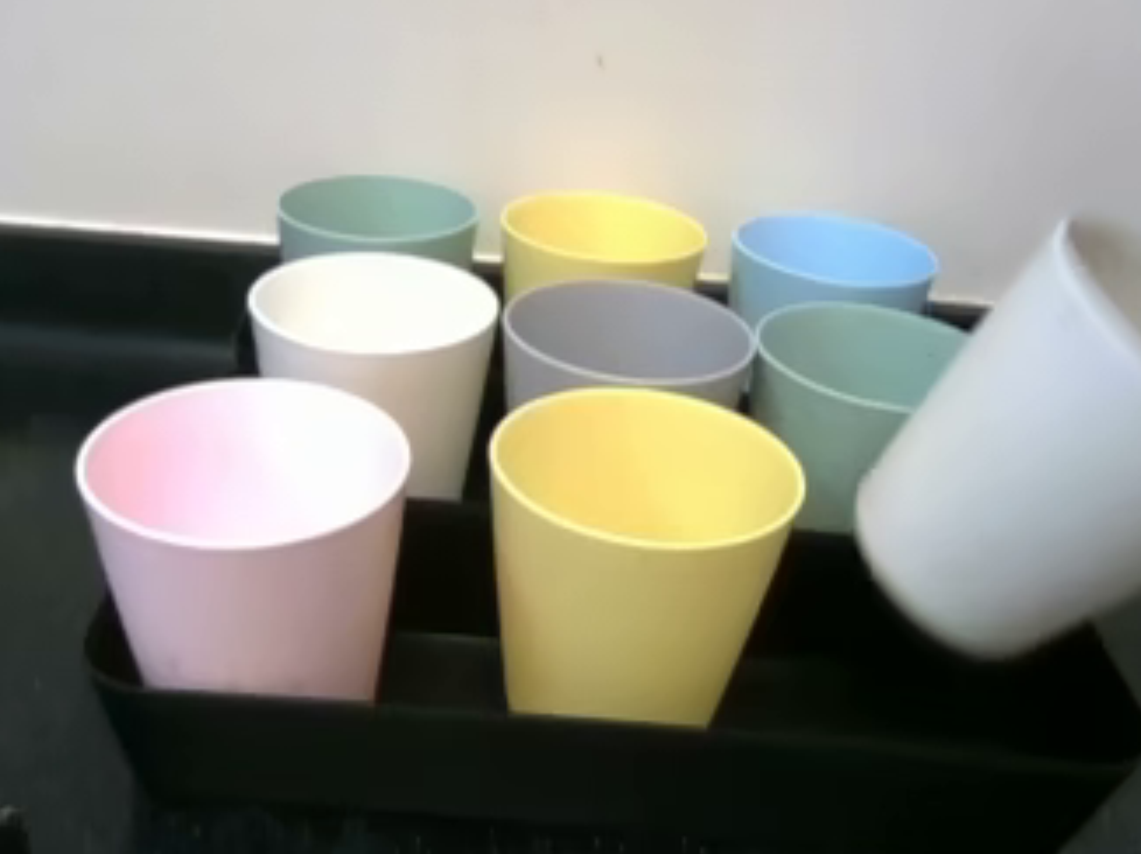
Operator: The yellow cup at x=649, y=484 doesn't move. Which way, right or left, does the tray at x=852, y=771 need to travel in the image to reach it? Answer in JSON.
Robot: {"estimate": "left"}
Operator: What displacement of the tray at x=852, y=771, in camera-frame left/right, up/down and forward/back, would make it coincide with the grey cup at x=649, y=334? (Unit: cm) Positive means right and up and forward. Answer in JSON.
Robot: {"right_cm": -3.6, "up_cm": 12.5, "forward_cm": 10.5}
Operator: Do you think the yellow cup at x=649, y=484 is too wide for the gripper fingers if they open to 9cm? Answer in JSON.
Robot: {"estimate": false}
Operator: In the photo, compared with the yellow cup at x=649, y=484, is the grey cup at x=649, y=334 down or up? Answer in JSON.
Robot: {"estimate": "up"}
